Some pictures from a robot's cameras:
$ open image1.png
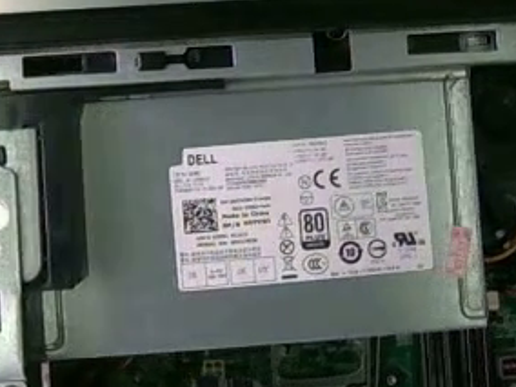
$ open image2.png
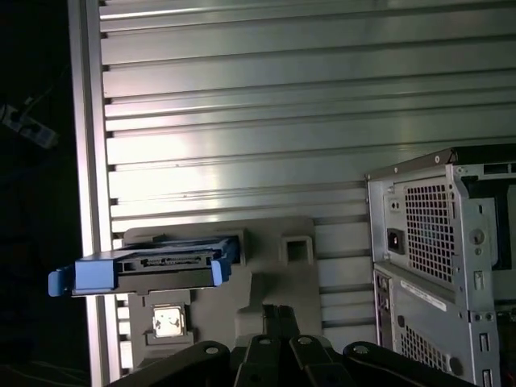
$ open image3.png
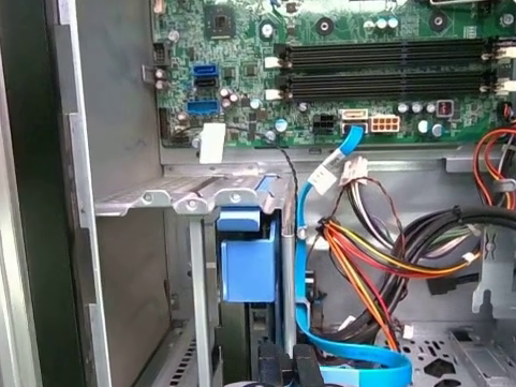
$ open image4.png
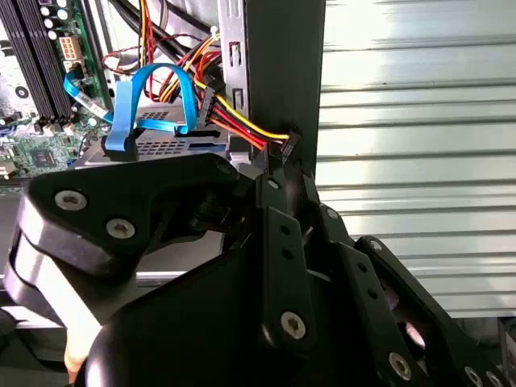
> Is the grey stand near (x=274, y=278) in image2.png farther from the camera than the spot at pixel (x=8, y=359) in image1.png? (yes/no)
Yes.
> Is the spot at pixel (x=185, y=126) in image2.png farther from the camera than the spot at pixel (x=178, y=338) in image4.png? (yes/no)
Yes.
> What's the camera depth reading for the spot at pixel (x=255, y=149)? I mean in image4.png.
0.178 metres.
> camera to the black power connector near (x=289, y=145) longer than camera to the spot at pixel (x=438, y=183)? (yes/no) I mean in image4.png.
No.
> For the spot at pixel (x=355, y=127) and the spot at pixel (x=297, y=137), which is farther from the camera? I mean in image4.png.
The spot at pixel (x=355, y=127).
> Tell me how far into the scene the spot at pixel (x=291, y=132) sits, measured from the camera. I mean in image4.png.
0.159 metres.
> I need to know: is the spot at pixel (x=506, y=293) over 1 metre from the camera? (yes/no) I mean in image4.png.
No.
